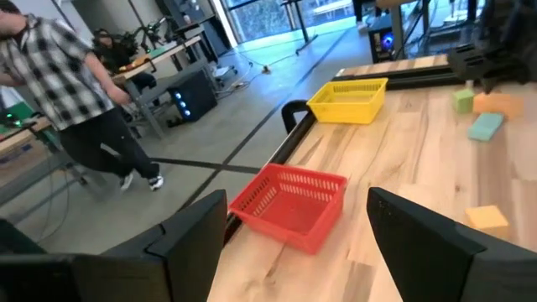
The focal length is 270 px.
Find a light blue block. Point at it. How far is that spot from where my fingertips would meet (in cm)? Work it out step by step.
Where the fingertips would meet: at (296, 201), depth ≈ 11.0 cm
Light blue block: at (489, 121), depth ≈ 44.0 cm
Ahead = object depth - fingertip depth = 44.0 - 11.0 = 33.0 cm
Right of the fingertips ≈ 34.7 cm
Down from the fingertips ≈ -7.2 cm
Total distance = √(ahead² + right² + down²) = √(33.0² + 34.7² + (-7.2)²) = 48.4 cm
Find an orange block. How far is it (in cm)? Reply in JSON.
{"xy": [492, 103], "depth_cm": 47.1}
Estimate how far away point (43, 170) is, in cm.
245.7
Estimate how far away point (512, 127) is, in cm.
43.2
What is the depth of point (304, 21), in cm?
448.3
